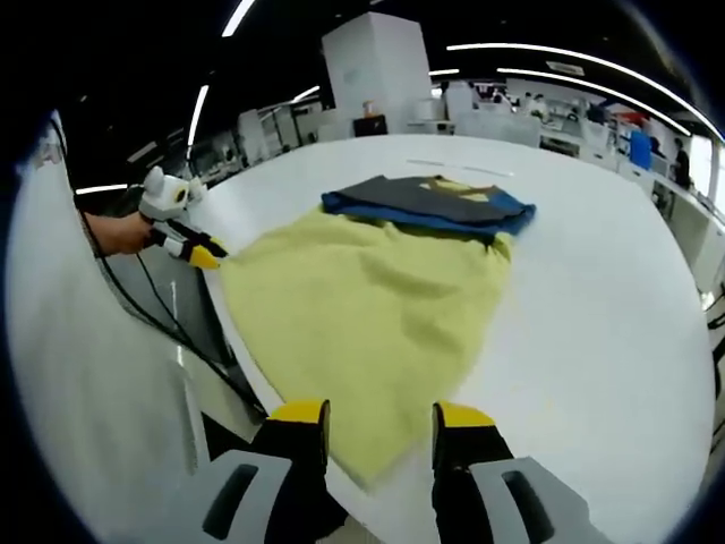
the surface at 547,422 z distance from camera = 9.9 centimeters.
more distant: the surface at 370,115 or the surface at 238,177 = The surface at 370,115.
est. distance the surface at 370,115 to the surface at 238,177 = 203.1 centimeters.
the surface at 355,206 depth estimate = 34.5 centimeters.
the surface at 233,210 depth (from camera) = 57.7 centimeters.
